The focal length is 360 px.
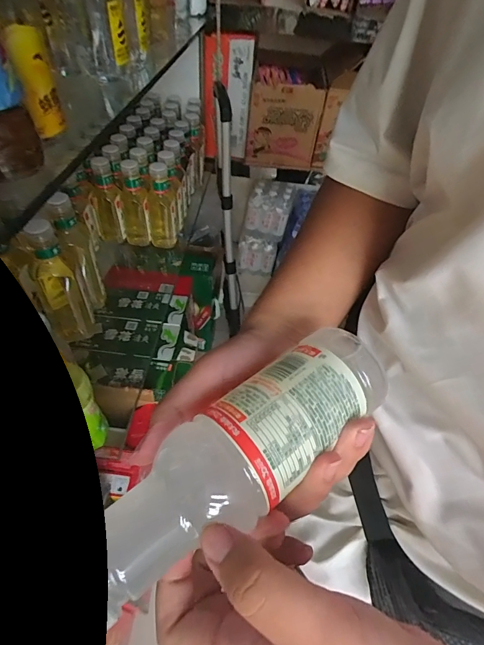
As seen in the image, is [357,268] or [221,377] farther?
[357,268]

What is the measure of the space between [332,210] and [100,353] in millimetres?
797

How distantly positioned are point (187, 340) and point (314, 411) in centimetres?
84.4

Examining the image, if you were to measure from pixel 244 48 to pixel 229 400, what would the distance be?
3.967 feet

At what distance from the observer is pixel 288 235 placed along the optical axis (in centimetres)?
167.1

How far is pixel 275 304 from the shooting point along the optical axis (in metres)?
0.279

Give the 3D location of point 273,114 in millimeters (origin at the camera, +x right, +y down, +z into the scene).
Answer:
(98, -649, 1127)

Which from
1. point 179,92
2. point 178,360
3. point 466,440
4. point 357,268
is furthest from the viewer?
point 179,92

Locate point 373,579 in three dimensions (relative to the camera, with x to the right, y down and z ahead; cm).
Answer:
(11.2, 22.0, 30.9)

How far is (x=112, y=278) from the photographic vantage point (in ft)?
3.606

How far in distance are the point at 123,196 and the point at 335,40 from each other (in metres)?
0.906

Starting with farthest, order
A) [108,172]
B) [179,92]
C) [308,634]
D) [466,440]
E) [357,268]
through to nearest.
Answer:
1. [179,92]
2. [108,172]
3. [357,268]
4. [466,440]
5. [308,634]

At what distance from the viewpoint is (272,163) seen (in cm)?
125.0

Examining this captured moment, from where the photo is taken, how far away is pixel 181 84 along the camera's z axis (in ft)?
3.529

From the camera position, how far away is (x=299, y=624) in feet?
0.422

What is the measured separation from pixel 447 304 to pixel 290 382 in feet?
0.341

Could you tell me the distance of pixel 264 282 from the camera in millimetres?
1798

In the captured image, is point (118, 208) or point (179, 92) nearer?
point (118, 208)

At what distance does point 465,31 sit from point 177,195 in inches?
31.37

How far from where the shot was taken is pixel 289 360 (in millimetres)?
216

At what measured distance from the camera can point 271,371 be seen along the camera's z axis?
0.211m

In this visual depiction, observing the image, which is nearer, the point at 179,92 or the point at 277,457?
the point at 277,457

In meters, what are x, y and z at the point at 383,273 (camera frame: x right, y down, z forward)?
(0.104, -0.036, 0.265)
